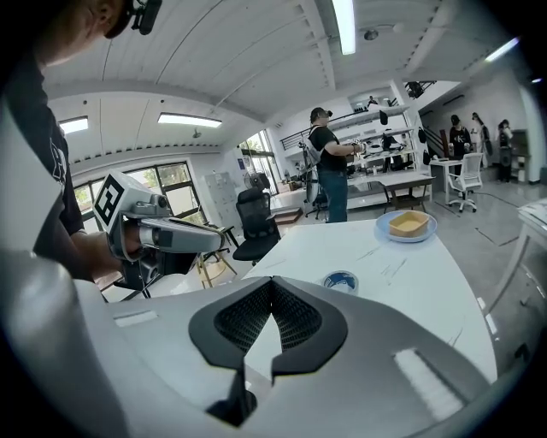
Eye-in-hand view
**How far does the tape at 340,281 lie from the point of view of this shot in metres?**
0.30 m

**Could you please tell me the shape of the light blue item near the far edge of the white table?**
Round, like a plate

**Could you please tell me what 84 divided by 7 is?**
84 divided by 7 is 12.

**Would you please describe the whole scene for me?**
This is a wide fisheye view of a bright indoor workspace with a white ceiling, strip lights and large windows. A gripper with dark jaws reaches over a white table that holds a few dishes. Several people, chairs, desks and shelves can be seen around the room.

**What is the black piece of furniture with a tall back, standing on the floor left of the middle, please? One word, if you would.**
Chair

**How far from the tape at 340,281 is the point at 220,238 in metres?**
0.32 m

